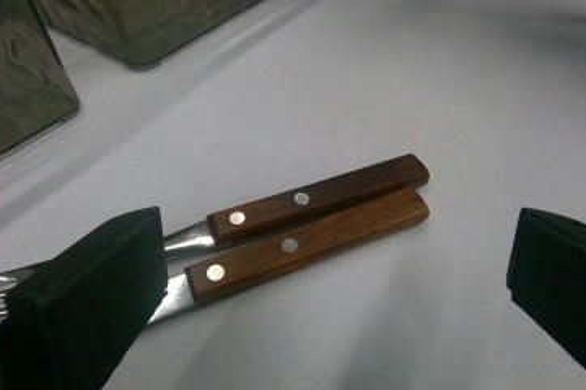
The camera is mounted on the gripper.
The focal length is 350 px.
Question: Of the two upright gridlines in a rule-of-thirds overlay, which one, left or right, is more distant from the blade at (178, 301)?
Answer: Right

Question: Which piece, left or right, would the blade land in if the picture were sliced top to bottom at a point between the wooden handle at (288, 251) and the blade?
Answer: Left

